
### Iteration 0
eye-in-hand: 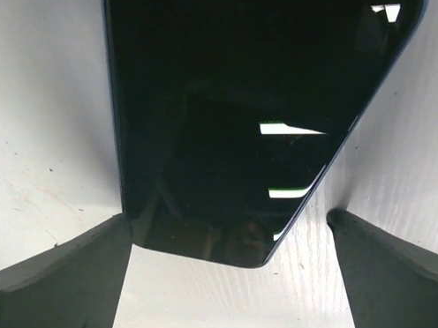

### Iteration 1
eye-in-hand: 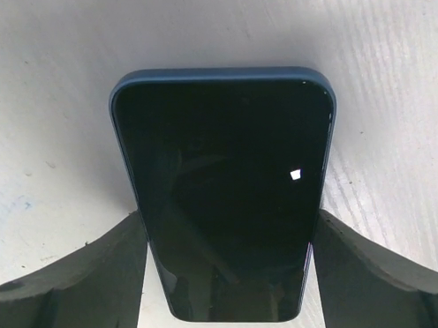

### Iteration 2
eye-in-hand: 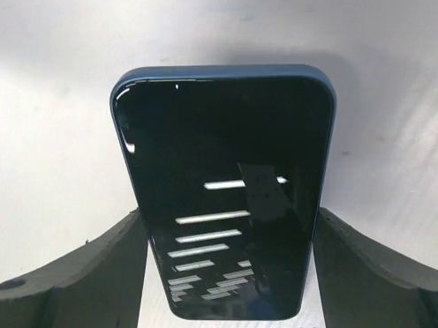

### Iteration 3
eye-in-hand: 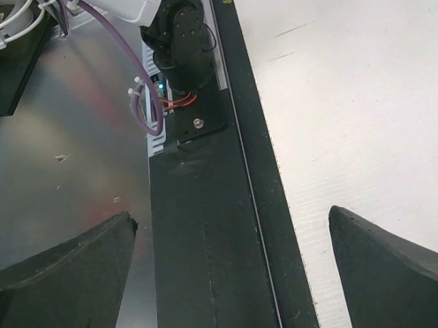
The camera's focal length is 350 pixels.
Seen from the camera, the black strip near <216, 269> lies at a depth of 36.3 centimetres.
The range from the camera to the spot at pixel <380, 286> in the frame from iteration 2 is 7.5 centimetres.
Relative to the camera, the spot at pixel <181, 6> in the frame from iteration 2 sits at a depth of 17.0 centimetres.
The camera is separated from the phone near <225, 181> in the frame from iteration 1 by 12.4 centimetres.
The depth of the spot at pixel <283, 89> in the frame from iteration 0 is 9.8 centimetres.
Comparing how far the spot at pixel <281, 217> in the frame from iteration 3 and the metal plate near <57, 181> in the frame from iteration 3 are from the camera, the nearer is the spot at pixel <281, 217> in the frame from iteration 3.
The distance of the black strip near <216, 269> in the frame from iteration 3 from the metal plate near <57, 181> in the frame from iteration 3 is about 29.4 centimetres.
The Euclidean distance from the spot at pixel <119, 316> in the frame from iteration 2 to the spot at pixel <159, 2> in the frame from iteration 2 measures 14.4 centimetres.
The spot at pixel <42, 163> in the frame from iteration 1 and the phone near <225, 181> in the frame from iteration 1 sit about 7.2 centimetres from each other.
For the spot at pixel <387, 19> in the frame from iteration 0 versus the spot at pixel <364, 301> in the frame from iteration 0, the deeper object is the spot at pixel <364, 301> in the frame from iteration 0.
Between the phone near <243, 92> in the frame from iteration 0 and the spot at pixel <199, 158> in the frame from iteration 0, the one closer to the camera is the phone near <243, 92> in the frame from iteration 0.
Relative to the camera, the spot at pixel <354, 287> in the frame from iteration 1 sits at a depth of 9.1 centimetres.
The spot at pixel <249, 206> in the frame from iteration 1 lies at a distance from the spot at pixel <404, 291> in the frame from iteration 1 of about 7.2 centimetres.
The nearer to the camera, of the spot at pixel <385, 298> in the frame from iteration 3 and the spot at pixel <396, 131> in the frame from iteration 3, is the spot at pixel <385, 298> in the frame from iteration 3.
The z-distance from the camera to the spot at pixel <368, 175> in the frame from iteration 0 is 12.5 centimetres.
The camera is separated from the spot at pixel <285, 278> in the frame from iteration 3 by 33.7 centimetres.
